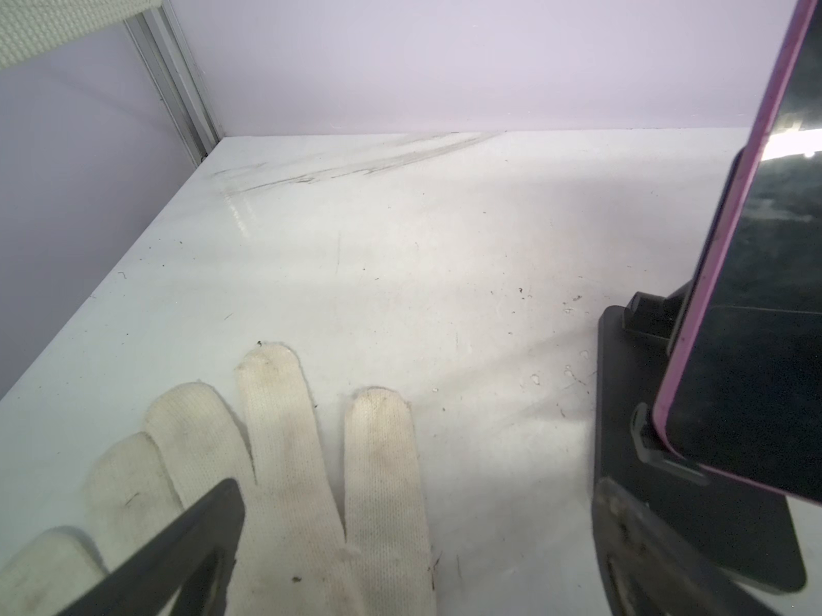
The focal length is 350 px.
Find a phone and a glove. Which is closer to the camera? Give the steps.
Phone: at (790, 396), depth ≈ 10.0 cm
Glove: at (307, 568), depth ≈ 12.9 cm
Comparison: 10.0 < 12.9
Answer: phone
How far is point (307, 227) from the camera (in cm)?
27.9
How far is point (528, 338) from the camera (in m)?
0.202
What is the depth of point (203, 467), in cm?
15.6
